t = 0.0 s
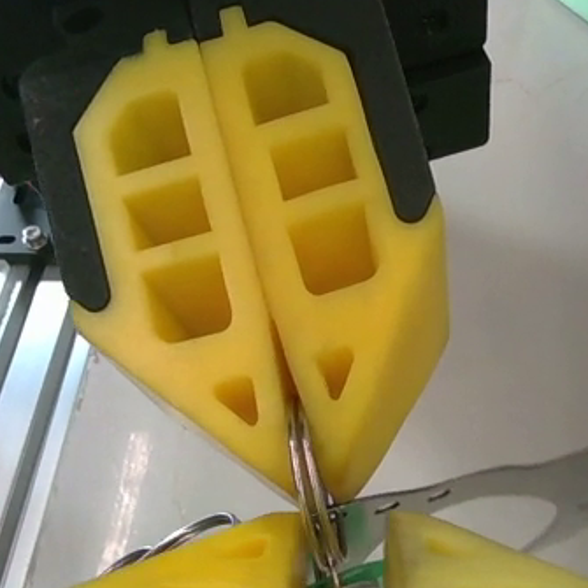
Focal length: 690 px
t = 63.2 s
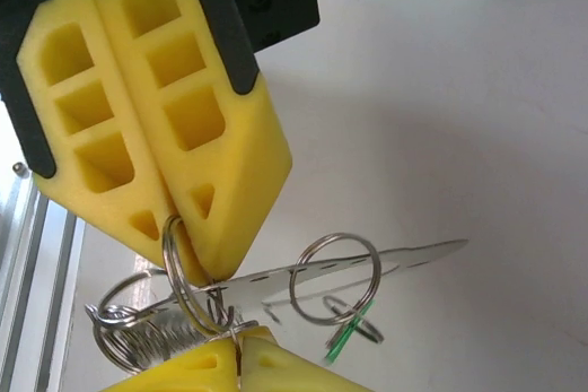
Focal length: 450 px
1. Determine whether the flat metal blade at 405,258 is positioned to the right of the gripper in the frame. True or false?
True.
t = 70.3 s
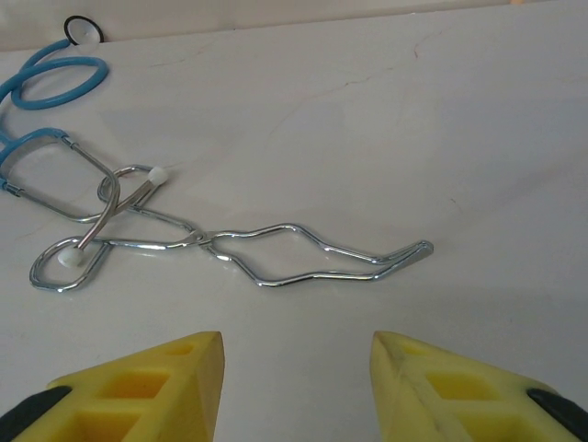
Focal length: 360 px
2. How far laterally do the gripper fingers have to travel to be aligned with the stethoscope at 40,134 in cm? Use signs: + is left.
22.3
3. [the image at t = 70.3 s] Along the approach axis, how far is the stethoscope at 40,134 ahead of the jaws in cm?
24.1
